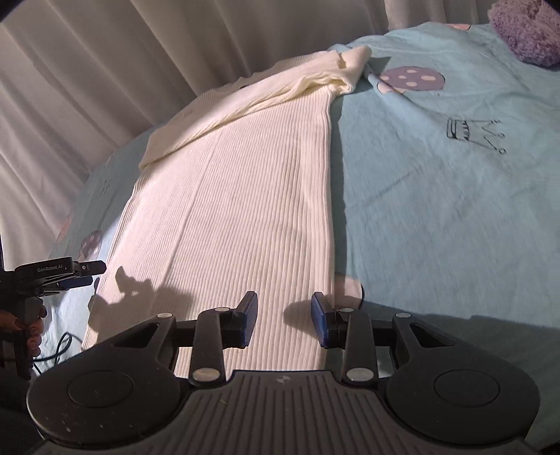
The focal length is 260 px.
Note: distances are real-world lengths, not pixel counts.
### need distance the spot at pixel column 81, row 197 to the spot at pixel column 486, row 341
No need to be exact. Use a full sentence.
Measured in 3D, the distance from the spot at pixel column 81, row 197 to the spot at pixel column 486, row 341 is 0.98 m.

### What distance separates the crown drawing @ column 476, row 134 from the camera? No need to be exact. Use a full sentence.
The camera sees the crown drawing @ column 476, row 134 at a depth of 0.17 m.

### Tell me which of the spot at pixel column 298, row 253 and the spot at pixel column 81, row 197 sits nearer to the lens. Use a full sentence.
Of the spot at pixel column 298, row 253 and the spot at pixel column 81, row 197, nearest the camera position is the spot at pixel column 298, row 253.

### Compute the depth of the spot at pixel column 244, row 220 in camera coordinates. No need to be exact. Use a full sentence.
The z-distance from the camera to the spot at pixel column 244, row 220 is 0.24 m.

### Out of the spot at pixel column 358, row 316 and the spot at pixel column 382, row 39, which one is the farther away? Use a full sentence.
Depth comparison of the spot at pixel column 358, row 316 and the spot at pixel column 382, row 39: the farther is the spot at pixel column 382, row 39.

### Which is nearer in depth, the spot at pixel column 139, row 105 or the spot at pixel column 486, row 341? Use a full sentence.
Of the spot at pixel column 139, row 105 and the spot at pixel column 486, row 341, the one in front from the camera's view is the spot at pixel column 486, row 341.

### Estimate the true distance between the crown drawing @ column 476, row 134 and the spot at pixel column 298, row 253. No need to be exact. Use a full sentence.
distance from the crown drawing @ column 476, row 134 to the spot at pixel column 298, row 253 is roughly 0.19 m

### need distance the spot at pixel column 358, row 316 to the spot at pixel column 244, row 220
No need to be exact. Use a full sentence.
Between the spot at pixel column 358, row 316 and the spot at pixel column 244, row 220, the distance is 0.16 m.

